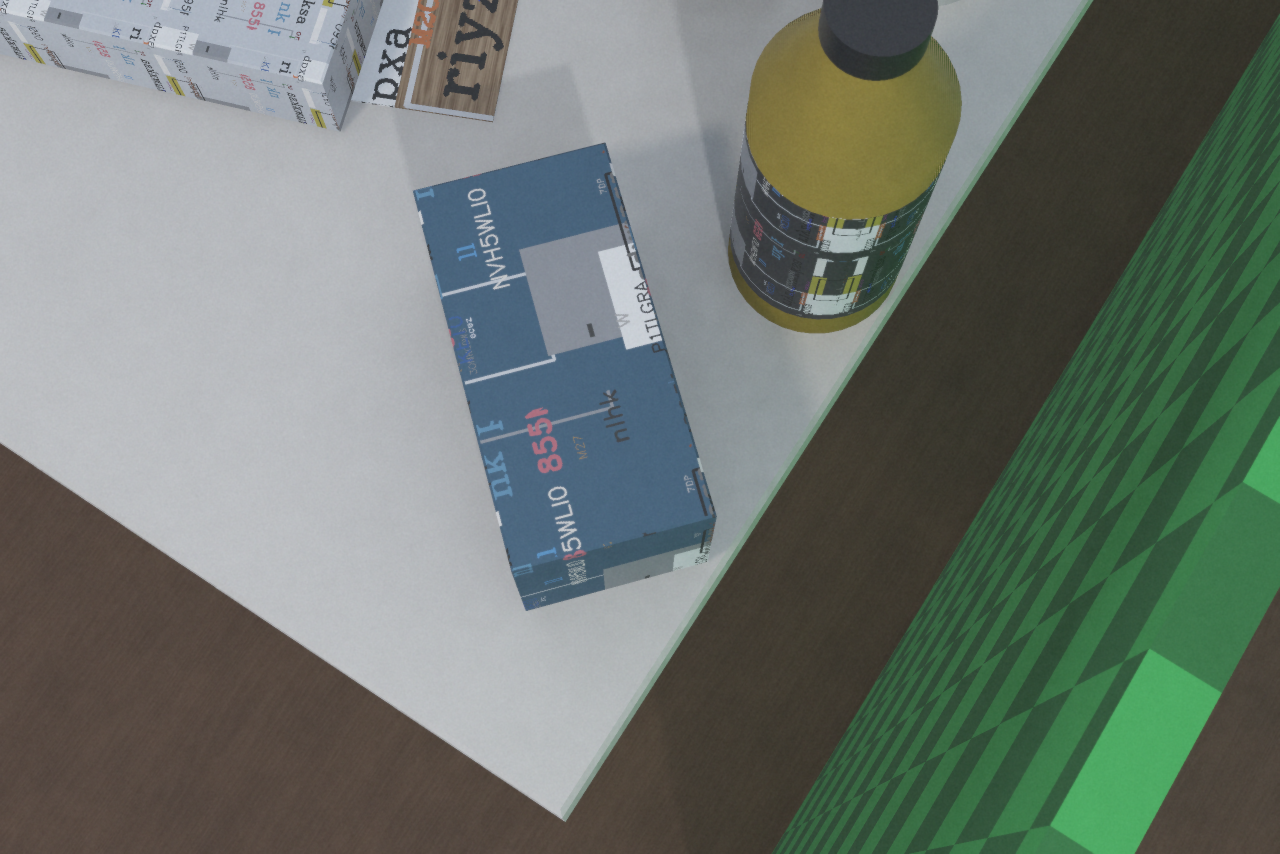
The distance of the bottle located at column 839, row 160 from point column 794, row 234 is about 0.048 m.
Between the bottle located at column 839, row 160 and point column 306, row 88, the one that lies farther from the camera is point column 306, row 88.
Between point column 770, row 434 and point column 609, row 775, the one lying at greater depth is point column 609, row 775.
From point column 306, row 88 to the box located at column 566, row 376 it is 0.155 m.
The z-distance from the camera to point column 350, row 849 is 1.396 m.
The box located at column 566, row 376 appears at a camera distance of 0.504 m.
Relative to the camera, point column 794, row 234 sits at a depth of 0.505 m.
